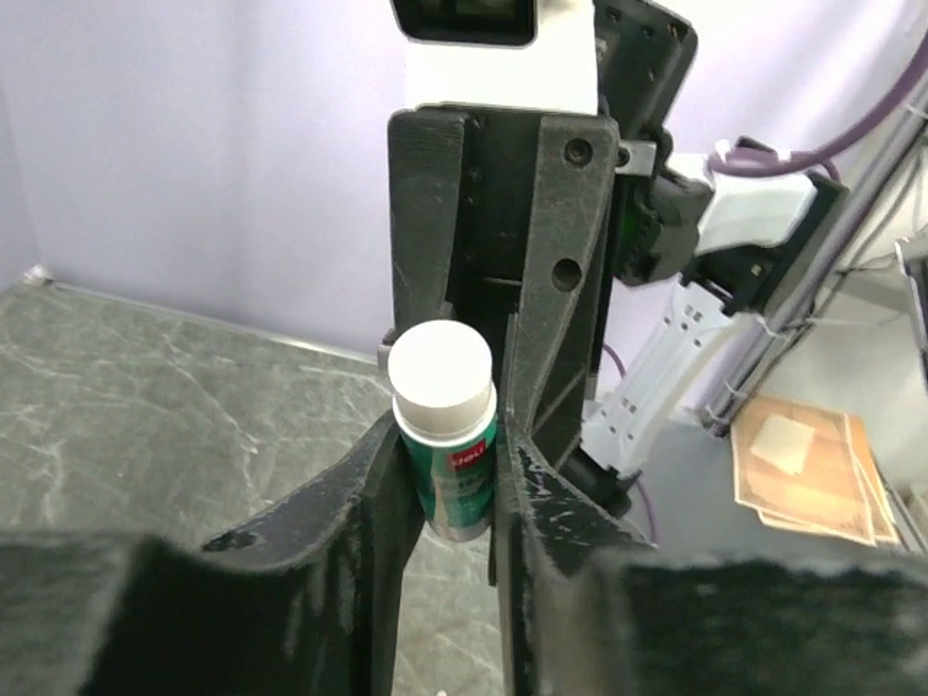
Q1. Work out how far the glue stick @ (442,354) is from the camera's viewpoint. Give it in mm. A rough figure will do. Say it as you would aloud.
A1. one hundred seven millimetres

